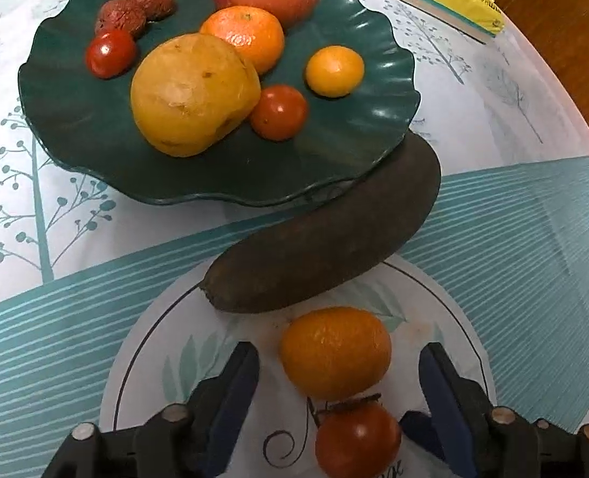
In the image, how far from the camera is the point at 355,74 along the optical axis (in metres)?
0.165

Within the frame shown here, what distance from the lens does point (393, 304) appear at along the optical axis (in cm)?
15.4

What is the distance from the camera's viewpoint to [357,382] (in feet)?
0.347

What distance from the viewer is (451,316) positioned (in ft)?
0.530

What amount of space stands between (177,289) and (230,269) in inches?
1.18

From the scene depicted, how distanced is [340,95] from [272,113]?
0.175 feet

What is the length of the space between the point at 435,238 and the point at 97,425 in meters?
0.192

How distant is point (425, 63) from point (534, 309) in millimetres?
219

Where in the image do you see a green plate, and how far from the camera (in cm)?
(67,116), 12.2 cm

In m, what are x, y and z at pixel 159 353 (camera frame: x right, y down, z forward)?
(-0.054, 0.044, 0.118)

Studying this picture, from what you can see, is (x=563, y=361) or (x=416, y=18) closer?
(x=563, y=361)

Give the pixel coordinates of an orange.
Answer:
[335, 352]

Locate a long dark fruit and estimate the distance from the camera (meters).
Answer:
(331, 235), 0.124 meters

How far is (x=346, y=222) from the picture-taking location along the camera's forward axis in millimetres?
128

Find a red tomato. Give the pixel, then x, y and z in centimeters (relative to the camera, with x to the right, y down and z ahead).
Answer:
(357, 442), at (2.1, 7.3, 10.1)

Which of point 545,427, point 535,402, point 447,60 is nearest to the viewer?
point 545,427

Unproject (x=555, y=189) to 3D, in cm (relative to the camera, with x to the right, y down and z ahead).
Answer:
(25.1, -5.4, 24.8)

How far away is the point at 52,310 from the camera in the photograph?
0.360 ft

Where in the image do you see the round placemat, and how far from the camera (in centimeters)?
(164, 386), 11.4 centimeters

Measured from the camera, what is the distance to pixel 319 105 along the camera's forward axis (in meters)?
0.179

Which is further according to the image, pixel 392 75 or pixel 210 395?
pixel 392 75

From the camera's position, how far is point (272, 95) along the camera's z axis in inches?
5.65
